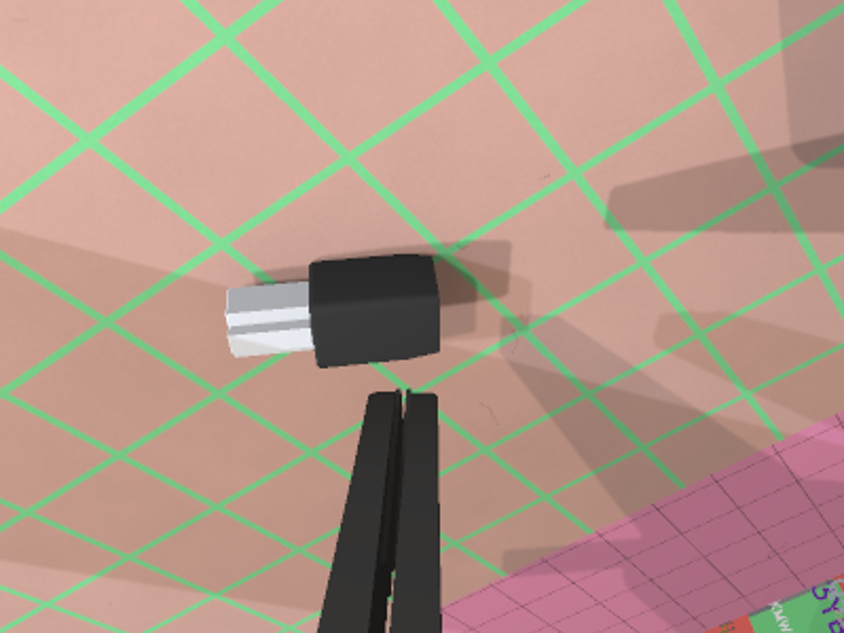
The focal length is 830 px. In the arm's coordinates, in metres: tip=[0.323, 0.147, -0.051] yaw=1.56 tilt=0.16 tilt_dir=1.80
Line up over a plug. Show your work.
Plug: at (343, 312)
Going straight down, the gripper lands at: (386, 239)
Offset right in the picture ≈ -0.008 m
Offset up in the picture ≈ -0.004 m
Picture right, in the arm's axes = (cos(yaw), sin(yaw)) = (cos(1.56), sin(1.56)) = (0.011, 1.000)
Picture up, in the arm's axes = (-sin(yaw), cos(yaw)) = (-1.000, 0.011)
Move = offset right × picture right + offset up × picture up = -0.008 × (0.011, 1.000) + (-0.004) × (-1.000, 0.011) = (0.004, -0.008) m
New position = tip + move = (0.323, 0.147) + (0.004, -0.008) = (0.327, 0.139) m
Distance to move = √(0.004² + (-0.008)²) = 0.009 m
Lined up before the move (within 0.02 m)? 0.009 < 0.02, so yes
